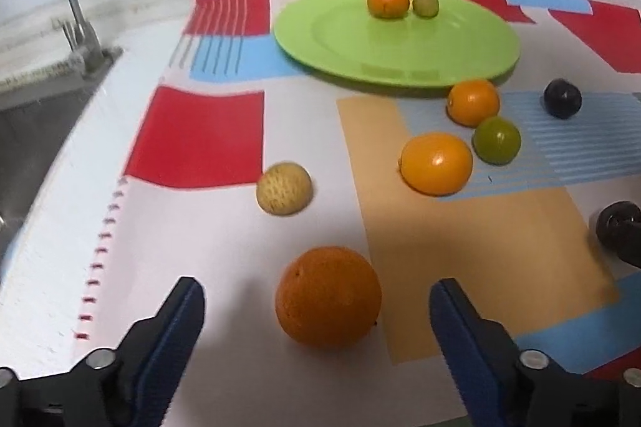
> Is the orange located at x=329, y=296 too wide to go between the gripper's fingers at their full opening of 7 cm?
no
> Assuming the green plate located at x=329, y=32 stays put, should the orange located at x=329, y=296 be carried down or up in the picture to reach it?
up
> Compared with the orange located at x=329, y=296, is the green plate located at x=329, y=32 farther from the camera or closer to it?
farther
